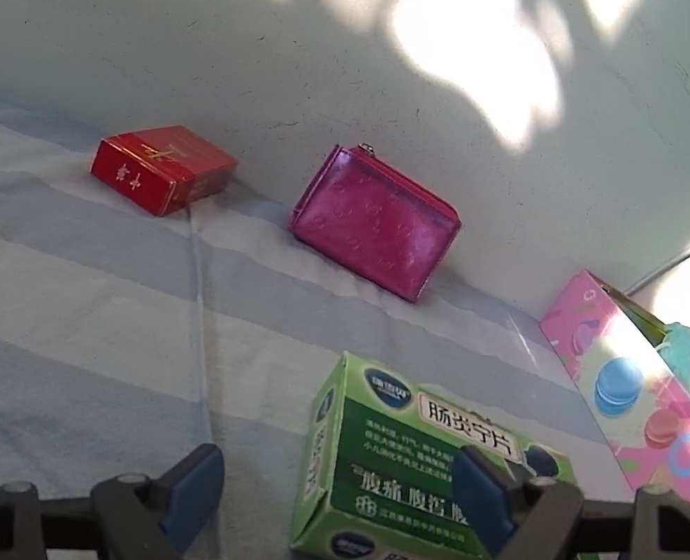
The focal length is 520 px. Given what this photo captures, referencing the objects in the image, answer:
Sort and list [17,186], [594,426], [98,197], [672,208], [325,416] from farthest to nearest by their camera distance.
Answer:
[672,208] → [594,426] → [98,197] → [17,186] → [325,416]

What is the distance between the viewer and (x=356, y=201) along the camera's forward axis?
337 millimetres

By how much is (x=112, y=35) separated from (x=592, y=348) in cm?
44.1

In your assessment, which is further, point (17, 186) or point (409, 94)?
point (409, 94)

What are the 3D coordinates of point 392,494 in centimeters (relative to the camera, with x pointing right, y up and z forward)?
(1.5, -6.5, 15.0)

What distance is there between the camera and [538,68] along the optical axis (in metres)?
0.372

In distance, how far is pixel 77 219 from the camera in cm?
23.4

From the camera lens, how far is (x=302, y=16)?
1.084 ft

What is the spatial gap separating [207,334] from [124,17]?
246mm

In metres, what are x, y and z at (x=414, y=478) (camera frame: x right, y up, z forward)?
(0.023, -0.064, 0.160)

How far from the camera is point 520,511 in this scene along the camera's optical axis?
0.312 ft

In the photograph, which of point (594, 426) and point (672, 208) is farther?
point (672, 208)

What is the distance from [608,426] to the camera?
1.128 ft

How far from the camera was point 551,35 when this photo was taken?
356mm

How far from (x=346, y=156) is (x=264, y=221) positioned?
0.226ft

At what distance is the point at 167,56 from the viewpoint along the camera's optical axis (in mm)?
329

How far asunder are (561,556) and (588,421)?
1.049 ft

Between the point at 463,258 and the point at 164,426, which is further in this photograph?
the point at 463,258

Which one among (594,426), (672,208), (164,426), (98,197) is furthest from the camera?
(672,208)

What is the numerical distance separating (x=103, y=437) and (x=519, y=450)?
0.522 ft

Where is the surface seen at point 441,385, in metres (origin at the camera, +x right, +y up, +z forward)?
(0.053, -0.057, 0.279)

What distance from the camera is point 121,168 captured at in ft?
0.898

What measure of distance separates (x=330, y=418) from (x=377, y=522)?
45mm
